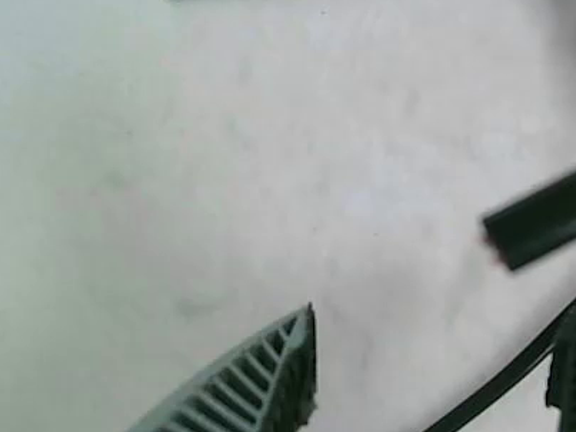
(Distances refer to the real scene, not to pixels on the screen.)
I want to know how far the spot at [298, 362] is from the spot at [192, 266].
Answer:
About 0.064 metres, straight-line.
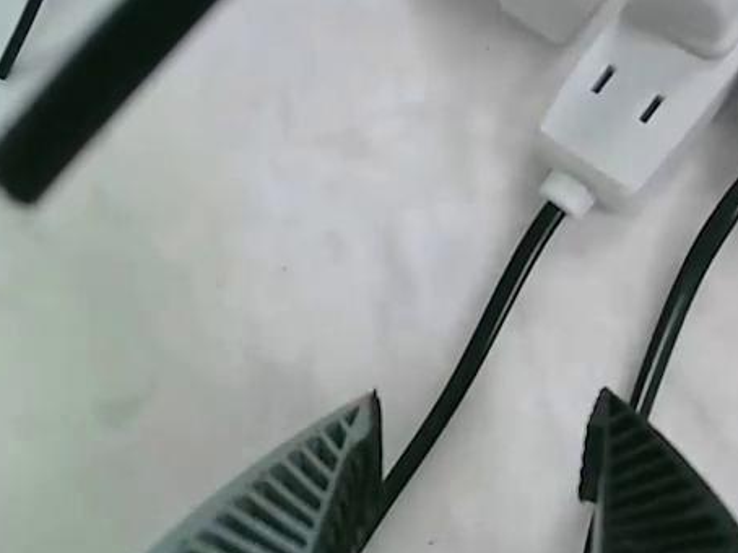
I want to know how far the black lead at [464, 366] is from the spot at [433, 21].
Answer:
About 0.078 metres, straight-line.
